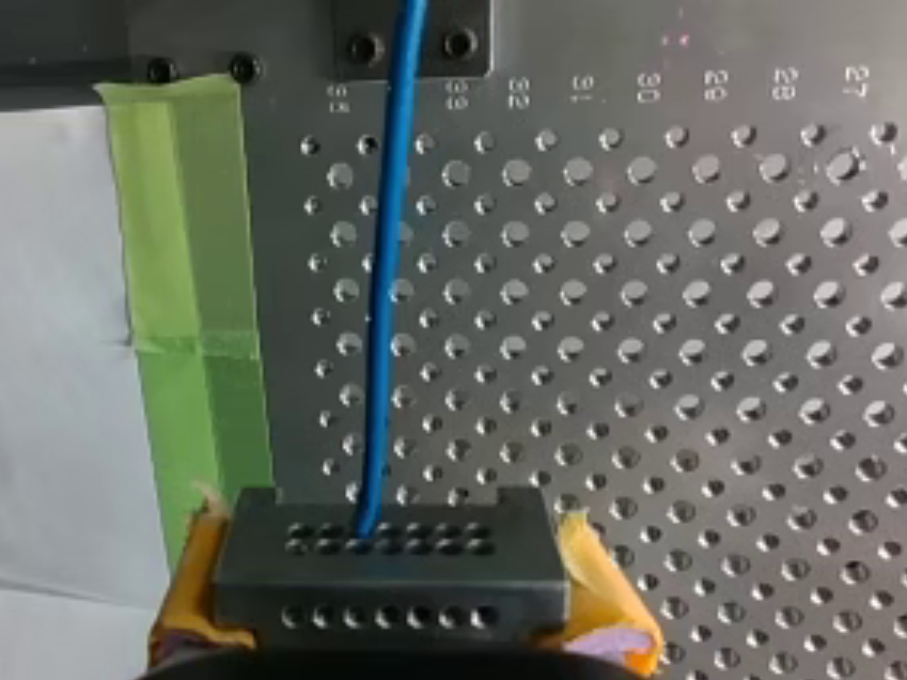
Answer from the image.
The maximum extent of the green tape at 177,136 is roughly 15.4 cm.
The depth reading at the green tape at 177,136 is 33.9 cm.
